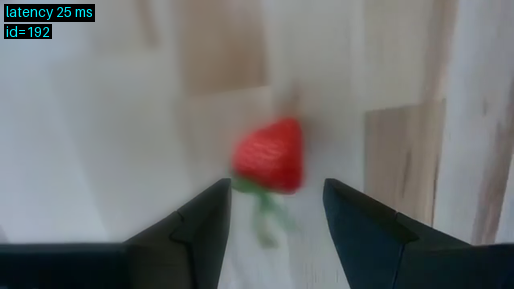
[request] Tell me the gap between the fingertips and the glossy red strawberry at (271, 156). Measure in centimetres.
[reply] 1.7 cm.
